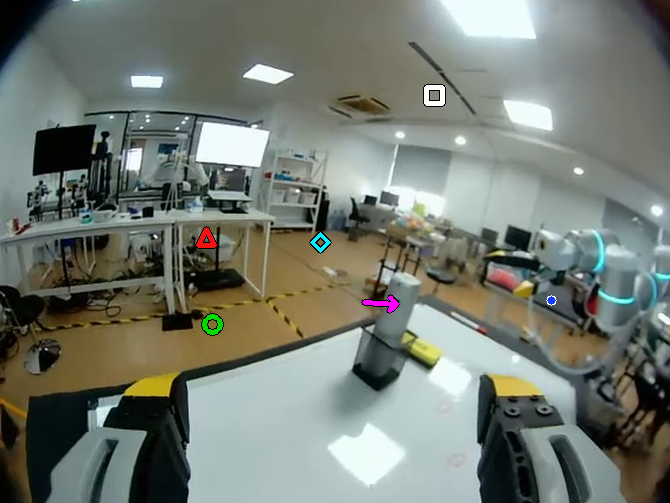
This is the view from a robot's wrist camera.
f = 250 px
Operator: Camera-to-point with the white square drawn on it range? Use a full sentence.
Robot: Relative to the camera, the point with the white square drawn on it sits at a depth of 2.73m.
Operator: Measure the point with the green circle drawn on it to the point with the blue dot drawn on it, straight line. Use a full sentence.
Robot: Measured point to point, the point with the green circle drawn on it and the point with the blue dot drawn on it are 2.45m apart.
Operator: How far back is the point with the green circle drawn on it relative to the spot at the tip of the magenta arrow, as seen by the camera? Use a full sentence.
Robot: The extra depth of the point with the green circle drawn on it over the spot at the tip of the magenta arrow is 1.28m.
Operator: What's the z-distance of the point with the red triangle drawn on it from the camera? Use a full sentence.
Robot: Relative to the camera, the point with the red triangle drawn on it sits at a depth of 2.82m.
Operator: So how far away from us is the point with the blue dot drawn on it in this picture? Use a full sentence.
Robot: The distance between the lens and the point with the blue dot drawn on it is 1.23m.
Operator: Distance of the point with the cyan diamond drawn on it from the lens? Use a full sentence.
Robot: The image puts the point with the cyan diamond drawn on it at a depth of 4.48m.
